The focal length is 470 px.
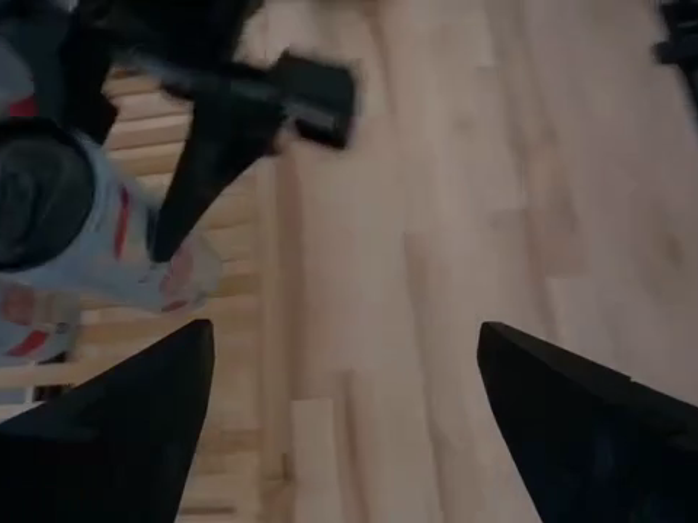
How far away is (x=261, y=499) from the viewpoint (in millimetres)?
289

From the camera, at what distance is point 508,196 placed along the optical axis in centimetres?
52.6

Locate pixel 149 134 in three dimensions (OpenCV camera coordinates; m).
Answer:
(-0.163, -0.103, 0.372)

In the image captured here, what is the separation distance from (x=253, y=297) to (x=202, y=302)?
1.58 inches

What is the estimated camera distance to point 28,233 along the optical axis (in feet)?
0.46

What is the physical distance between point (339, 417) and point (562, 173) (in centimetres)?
35.5

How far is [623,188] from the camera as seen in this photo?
525 mm

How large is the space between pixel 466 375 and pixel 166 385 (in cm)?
43.1

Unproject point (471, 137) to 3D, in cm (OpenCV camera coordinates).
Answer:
(13.9, -14.2, 54.9)

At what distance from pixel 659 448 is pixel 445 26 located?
2.055 feet

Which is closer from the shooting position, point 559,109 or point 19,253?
point 19,253

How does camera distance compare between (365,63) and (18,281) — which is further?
(365,63)

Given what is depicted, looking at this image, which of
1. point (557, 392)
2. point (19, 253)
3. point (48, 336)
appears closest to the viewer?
point (557, 392)

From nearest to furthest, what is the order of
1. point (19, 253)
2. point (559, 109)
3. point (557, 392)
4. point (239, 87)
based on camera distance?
point (557, 392) < point (19, 253) < point (239, 87) < point (559, 109)

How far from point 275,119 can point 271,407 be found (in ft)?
1.12

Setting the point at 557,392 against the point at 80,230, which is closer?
the point at 557,392

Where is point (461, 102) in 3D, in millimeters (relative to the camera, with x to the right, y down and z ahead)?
(131, -187, 564)

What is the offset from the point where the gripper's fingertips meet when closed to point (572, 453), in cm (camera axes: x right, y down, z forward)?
(3.5, 1.2, -3.0)

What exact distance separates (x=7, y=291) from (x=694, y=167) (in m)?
0.64

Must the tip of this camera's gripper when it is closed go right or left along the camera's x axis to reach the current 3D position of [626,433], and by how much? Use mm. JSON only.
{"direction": "right", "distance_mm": 37}

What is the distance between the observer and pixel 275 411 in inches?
18.17

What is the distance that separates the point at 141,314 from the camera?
0.32m

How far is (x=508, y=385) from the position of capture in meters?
0.10

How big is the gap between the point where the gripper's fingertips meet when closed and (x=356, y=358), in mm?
374

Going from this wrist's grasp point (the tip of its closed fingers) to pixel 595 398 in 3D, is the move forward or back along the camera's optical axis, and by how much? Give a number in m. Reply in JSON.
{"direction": "back", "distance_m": 0.035}

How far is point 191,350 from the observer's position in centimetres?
8.4

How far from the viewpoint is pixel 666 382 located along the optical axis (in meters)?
0.46
